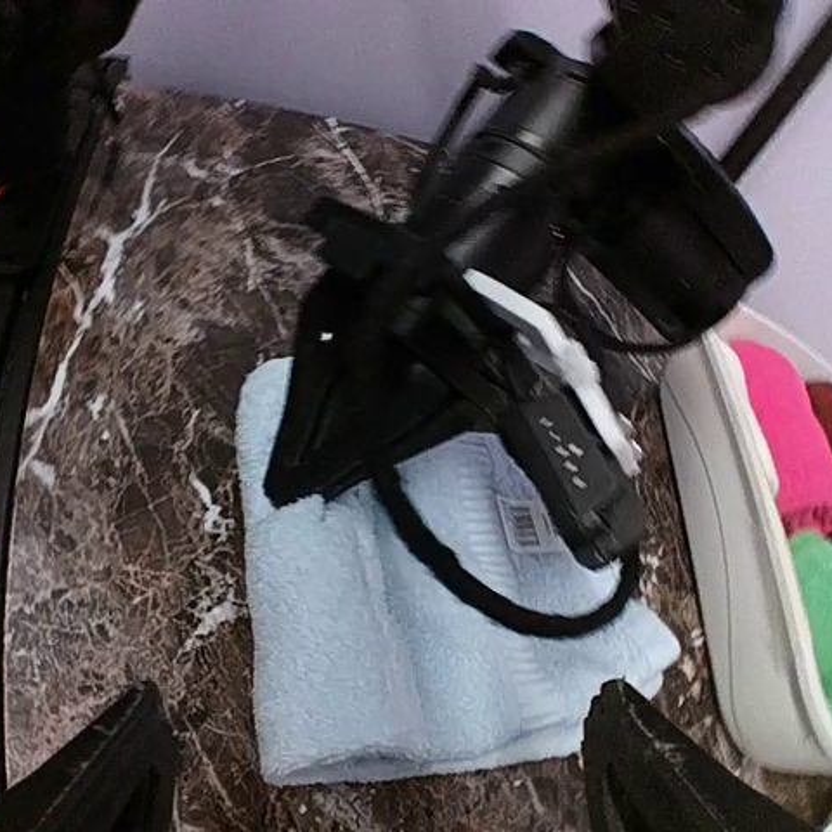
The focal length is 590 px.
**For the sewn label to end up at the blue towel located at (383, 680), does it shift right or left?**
left

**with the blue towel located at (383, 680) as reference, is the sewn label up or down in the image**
up

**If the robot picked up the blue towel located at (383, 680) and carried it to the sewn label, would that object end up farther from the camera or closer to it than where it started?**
farther

